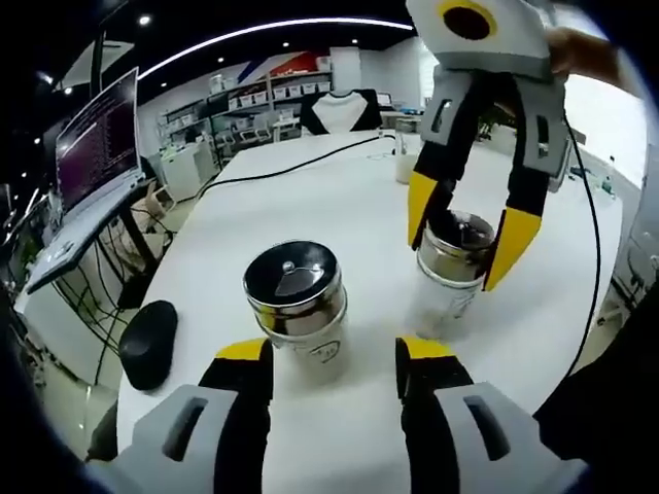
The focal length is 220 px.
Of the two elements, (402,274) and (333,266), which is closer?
(333,266)

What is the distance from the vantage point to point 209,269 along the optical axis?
23.4 cm

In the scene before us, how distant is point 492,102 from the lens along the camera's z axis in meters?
0.090

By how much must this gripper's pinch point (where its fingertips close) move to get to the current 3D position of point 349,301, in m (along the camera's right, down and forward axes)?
(0.014, -0.001, 0.061)

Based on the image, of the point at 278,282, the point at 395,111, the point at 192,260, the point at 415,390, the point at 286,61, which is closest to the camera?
the point at 415,390

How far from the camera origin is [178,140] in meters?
3.804

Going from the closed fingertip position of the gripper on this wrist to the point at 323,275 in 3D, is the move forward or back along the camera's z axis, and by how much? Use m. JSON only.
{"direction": "back", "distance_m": 0.038}

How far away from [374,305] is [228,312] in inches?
5.37

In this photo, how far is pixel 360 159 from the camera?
0.557 meters

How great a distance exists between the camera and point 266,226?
11.91 inches

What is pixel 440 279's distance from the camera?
0.106 m

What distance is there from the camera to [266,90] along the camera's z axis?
146.54 inches

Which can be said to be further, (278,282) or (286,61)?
(286,61)

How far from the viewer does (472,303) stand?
0.537 feet

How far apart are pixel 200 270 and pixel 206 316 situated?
8.2 cm

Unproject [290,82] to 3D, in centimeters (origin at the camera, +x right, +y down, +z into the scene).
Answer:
(-102.4, -361.1, 376.4)

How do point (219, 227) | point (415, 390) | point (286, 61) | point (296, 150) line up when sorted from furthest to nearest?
1. point (286, 61)
2. point (296, 150)
3. point (219, 227)
4. point (415, 390)

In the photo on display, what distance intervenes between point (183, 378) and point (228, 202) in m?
0.359

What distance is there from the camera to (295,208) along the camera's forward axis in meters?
0.341

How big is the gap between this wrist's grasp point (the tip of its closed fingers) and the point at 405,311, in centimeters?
7.5

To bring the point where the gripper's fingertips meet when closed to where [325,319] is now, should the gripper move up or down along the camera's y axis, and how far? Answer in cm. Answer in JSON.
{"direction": "up", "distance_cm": 1.9}

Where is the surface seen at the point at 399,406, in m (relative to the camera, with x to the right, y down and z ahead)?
(0.040, 0.104, 0.107)

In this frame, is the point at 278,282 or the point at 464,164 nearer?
the point at 278,282

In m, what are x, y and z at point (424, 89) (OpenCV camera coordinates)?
(1.701, -3.013, 3.134)

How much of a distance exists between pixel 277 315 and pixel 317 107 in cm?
132.6

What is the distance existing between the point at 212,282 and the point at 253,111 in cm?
511.6

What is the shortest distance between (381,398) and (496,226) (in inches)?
11.01
